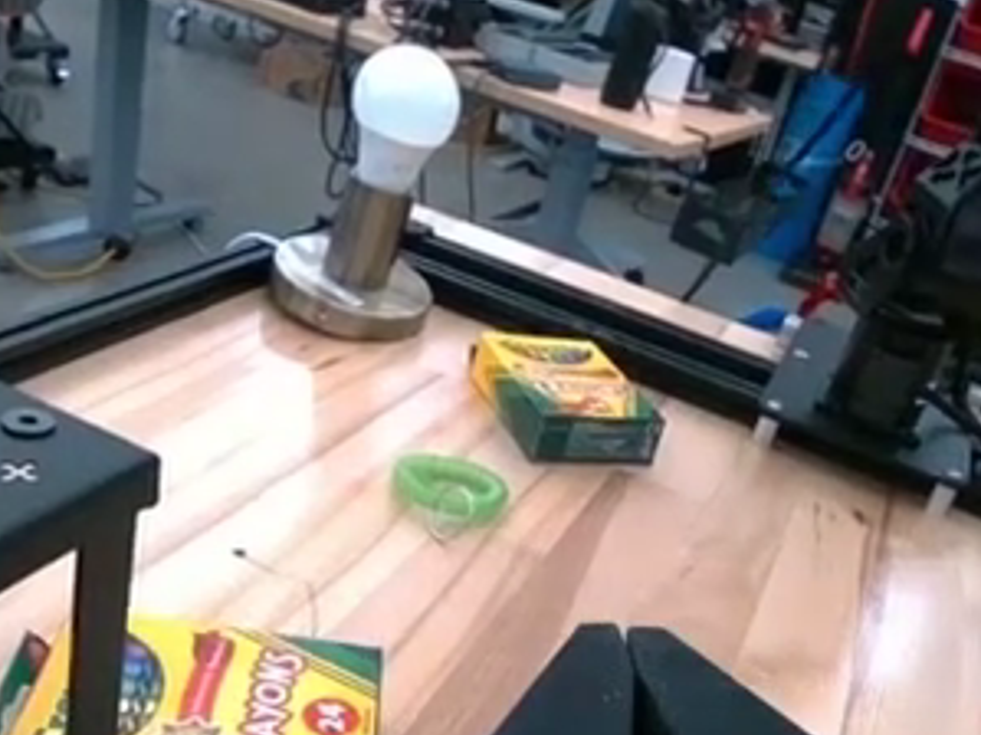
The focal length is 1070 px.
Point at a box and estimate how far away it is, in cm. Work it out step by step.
Pixel: (575, 411)
Endpoints: (481, 393), (654, 408)
Span in pixels = sqrt((654 - 481)^2 + (408 - 393)^2) = 174 px
Real span ≈ 9.3 cm
Distance = focal length * real span / span in pixels = 1070 * 9.3 / 174 = 57.2 cm
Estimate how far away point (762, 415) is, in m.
0.627
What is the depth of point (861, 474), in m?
0.621
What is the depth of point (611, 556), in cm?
48.0
